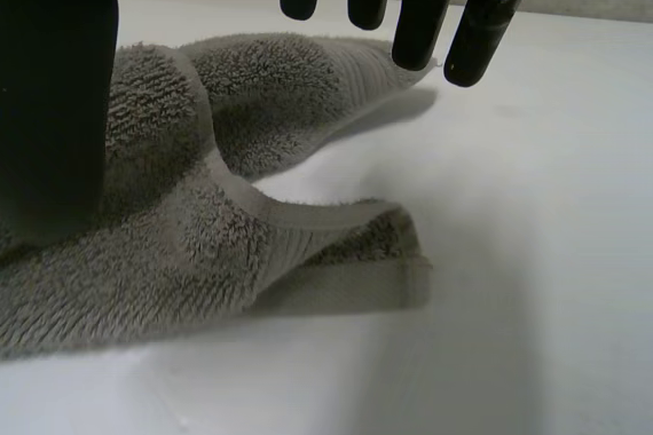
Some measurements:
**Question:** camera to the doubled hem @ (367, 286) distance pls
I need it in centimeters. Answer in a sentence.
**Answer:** The doubled hem @ (367, 286) is at a depth of 18.9 cm.

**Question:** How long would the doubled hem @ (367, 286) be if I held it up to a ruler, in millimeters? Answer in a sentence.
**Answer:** The longest measurement of the doubled hem @ (367, 286) is around 71 mm.

